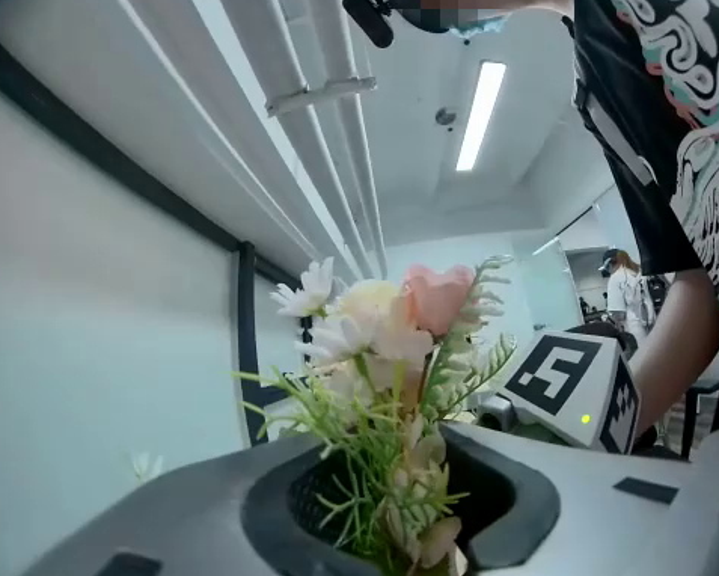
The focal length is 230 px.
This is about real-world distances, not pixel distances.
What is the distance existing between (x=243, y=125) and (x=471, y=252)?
3129 mm

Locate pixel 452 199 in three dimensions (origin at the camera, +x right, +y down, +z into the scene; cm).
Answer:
(148.8, -148.6, 344.3)

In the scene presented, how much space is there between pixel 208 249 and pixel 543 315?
382.5 cm

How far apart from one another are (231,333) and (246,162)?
0.896 meters

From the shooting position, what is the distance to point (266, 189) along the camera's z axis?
124.4cm

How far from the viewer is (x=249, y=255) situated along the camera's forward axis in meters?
1.377

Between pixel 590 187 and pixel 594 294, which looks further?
pixel 594 294

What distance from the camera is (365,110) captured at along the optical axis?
6.935ft

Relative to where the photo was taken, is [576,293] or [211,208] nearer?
[211,208]

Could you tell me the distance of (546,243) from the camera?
294.1 cm

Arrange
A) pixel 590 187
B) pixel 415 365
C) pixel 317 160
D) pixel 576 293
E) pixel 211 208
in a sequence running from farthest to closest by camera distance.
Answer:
pixel 576 293 → pixel 590 187 → pixel 317 160 → pixel 211 208 → pixel 415 365

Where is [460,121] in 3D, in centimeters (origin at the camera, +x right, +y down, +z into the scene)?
(108.2, -196.8, 218.5)

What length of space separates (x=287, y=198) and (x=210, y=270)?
1.996ft

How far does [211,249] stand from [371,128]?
2.154 m

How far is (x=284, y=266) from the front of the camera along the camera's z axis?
1.762 metres

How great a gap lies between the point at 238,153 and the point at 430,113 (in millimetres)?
2176

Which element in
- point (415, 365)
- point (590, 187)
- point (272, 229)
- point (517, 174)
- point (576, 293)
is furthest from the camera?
point (517, 174)

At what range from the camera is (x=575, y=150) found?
1.945 meters

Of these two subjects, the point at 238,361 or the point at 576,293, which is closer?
the point at 238,361

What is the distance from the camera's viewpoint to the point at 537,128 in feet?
7.076

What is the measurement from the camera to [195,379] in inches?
34.58

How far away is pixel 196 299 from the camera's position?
1031 mm

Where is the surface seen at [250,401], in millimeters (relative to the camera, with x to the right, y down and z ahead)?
(-603, 595, 1105)
